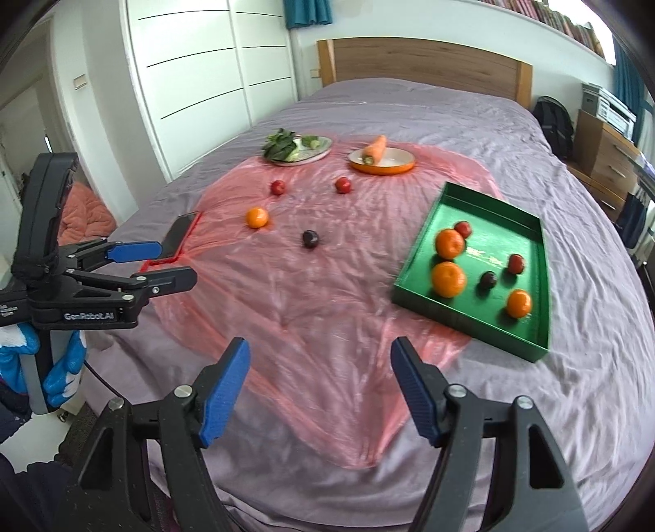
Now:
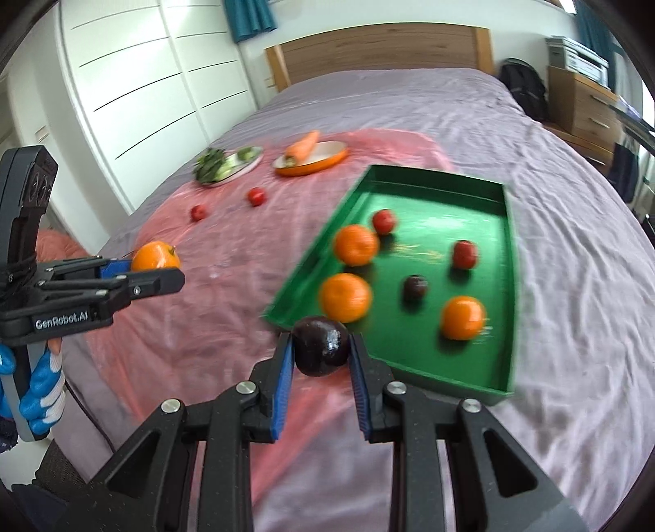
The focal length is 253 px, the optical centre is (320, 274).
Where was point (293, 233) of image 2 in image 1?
[390, 224]
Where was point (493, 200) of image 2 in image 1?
[532, 230]
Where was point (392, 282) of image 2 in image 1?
[473, 274]
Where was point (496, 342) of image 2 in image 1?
[534, 323]
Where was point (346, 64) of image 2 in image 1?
[393, 71]
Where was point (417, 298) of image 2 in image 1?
[490, 287]
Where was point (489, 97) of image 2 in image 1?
[524, 131]
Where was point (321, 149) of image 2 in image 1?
[389, 154]
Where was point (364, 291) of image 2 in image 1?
[463, 276]
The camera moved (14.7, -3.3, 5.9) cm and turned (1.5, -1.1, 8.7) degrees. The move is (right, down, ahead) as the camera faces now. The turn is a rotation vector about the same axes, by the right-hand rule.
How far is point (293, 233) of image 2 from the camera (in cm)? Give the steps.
In image 1: (390, 224)
Lens distortion: small
With the camera's turn undone = (390, 224) rotated by (-1.5, 1.1, -8.7) degrees = (387, 220)
Disparity in x = 387 - 293 = 94 px
Pixels from centre = 387 - 320 = 67 px
Depth = (focal length × move right - pixels from centre × move ahead) / disparity = (253 × 14.7 - 67 × 5.9) / 94 = (3719.1 - 395.3) / 94 = 3323.8 / 94 = 35.4 cm
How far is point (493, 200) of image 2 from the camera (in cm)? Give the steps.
In image 1: (532, 230)
Lens distortion: too large to triangulate
Estimated depth ≈ 30.3 cm
